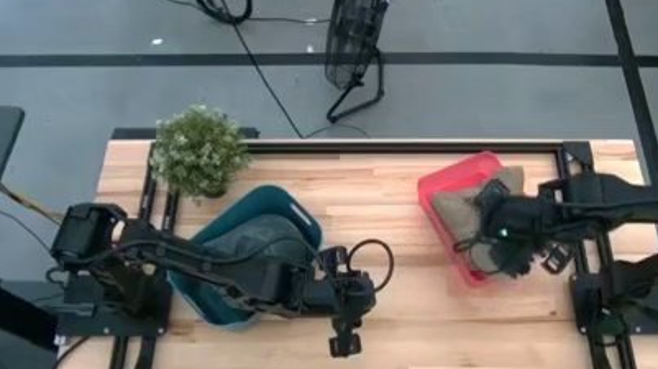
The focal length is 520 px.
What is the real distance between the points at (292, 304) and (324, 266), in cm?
16.0
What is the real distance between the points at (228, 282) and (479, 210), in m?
0.40
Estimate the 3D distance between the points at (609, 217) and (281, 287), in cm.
44.0
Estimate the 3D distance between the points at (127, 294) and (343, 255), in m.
0.37
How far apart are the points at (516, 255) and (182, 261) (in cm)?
47.9
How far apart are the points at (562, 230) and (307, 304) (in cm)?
36.0
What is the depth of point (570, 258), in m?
0.83
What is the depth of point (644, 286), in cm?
87.8
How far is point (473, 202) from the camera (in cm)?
81.9
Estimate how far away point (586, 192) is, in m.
0.65
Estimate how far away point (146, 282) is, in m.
0.94
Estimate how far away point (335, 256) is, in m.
0.88
